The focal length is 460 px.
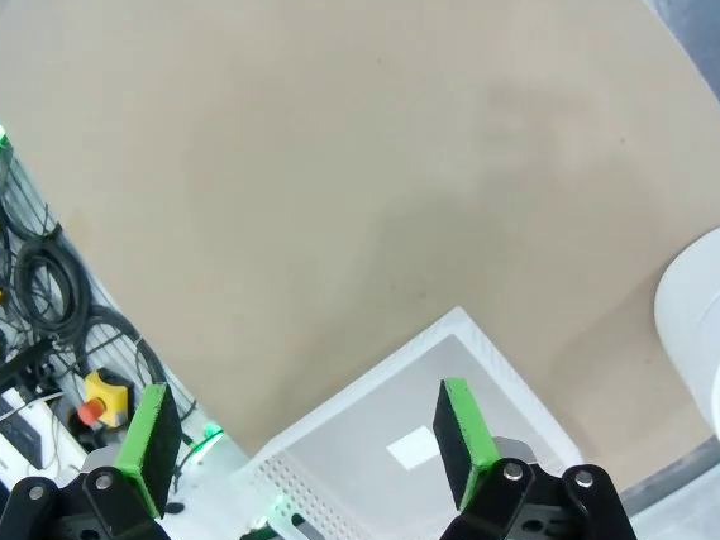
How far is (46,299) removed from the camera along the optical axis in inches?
28.42

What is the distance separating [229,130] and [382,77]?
0.14 m

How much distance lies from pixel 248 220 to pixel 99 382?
507 mm

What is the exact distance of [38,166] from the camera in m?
0.47

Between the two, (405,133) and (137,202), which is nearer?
(405,133)

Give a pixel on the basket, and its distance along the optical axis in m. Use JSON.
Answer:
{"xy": [360, 455], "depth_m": 0.452}

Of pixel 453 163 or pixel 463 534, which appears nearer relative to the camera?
pixel 463 534

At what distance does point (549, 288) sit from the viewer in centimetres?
35.5

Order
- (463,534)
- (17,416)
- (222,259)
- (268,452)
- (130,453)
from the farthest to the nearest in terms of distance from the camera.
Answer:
(17,416)
(222,259)
(268,452)
(130,453)
(463,534)

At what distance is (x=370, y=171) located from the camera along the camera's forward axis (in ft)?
1.21

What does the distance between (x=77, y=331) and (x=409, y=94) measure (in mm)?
682

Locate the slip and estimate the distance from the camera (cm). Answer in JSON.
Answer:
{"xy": [415, 448], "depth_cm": 43.0}

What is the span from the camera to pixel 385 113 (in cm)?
35.1

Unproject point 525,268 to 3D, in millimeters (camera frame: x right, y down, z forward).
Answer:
(133, -2, 356)

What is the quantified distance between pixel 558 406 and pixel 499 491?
0.34 metres

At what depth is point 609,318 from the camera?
346 mm

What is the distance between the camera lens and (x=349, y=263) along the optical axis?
0.40 m

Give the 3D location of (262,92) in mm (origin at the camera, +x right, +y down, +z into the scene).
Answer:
(-83, -153, 373)

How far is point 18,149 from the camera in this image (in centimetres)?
47.7
